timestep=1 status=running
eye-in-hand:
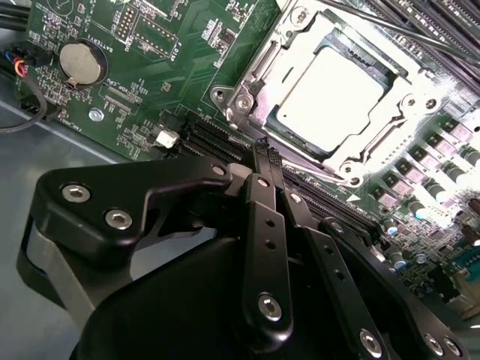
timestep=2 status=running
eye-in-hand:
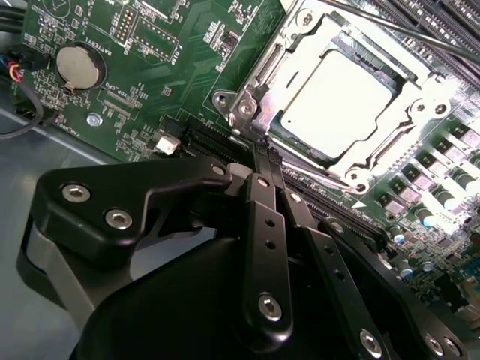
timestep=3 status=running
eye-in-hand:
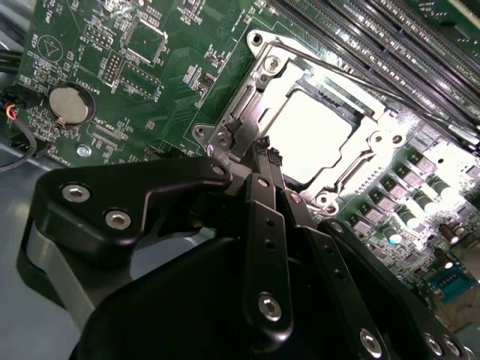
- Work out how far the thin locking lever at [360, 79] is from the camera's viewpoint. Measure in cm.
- 14.9cm
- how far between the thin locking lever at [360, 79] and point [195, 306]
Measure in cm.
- 13.5cm
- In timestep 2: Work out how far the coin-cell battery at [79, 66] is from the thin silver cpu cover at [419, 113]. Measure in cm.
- 16.5cm
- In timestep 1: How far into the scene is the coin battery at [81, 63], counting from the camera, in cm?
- 14.5cm
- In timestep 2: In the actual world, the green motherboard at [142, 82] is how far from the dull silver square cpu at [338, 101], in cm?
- 9.6cm
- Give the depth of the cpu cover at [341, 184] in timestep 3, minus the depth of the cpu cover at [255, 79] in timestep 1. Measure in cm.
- 2.9cm
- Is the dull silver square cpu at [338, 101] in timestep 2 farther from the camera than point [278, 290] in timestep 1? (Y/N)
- Y
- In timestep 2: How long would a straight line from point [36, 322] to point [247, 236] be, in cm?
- 28.3cm
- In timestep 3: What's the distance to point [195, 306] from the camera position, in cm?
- 6.5cm
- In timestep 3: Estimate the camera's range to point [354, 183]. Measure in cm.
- 17.7cm
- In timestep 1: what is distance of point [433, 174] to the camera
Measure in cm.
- 17.3cm
